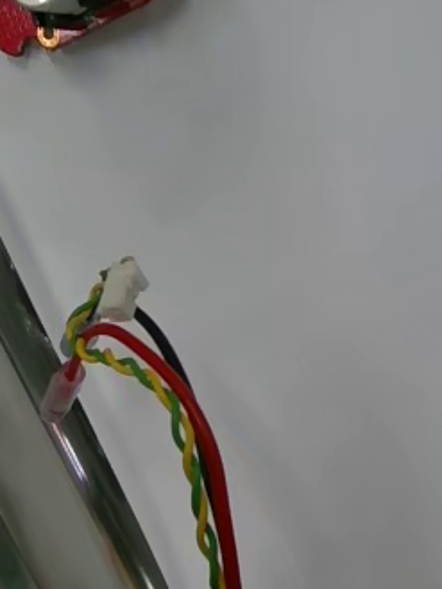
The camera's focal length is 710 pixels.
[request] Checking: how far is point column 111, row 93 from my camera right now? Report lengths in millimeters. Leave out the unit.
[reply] 174
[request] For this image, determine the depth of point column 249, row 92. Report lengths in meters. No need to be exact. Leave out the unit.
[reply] 0.17
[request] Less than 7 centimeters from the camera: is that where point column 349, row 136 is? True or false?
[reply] False.
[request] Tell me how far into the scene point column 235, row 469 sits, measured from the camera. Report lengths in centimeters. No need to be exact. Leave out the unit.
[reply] 19
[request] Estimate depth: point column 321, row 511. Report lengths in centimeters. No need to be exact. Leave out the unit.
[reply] 19
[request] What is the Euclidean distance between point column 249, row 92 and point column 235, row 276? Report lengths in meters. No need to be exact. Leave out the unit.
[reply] 0.04
